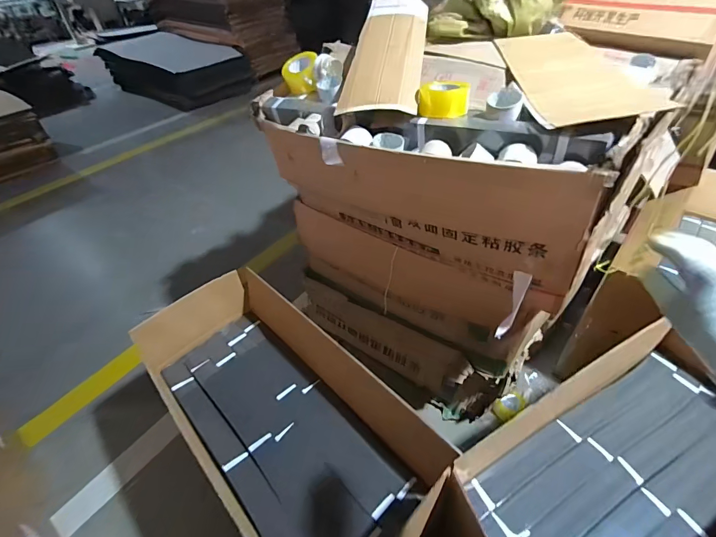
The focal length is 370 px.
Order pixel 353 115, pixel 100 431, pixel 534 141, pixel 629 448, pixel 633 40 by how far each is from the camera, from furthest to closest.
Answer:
1. pixel 100 431
2. pixel 633 40
3. pixel 629 448
4. pixel 353 115
5. pixel 534 141

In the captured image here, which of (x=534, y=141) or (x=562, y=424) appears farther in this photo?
(x=562, y=424)

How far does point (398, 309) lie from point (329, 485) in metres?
0.65

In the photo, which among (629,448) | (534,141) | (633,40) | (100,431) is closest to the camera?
(534,141)

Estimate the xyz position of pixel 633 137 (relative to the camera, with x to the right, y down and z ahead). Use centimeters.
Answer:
(51.9, -24.6, 70.1)

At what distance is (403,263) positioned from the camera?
54.90 inches

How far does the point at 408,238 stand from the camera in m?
1.17

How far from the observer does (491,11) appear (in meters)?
1.12

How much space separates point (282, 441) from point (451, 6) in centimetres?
148.6

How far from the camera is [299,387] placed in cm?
130.5

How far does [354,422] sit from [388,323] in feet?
2.00

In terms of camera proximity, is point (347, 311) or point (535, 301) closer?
point (535, 301)

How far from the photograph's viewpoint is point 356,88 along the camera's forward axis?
3.297 feet

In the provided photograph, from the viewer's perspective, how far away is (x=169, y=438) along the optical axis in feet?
5.50

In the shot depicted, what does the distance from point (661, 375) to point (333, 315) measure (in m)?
1.30

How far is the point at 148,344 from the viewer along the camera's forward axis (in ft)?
4.28

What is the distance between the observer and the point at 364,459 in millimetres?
1123

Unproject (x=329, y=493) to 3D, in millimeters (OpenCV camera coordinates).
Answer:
(-83, 659, 1091)

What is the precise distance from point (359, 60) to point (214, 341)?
3.634 ft

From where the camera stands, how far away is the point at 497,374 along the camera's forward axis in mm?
1446

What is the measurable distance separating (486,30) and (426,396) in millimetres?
1449

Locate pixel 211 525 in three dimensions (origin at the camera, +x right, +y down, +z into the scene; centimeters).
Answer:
(-63.4, 111.3, 161.2)

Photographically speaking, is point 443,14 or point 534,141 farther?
point 443,14
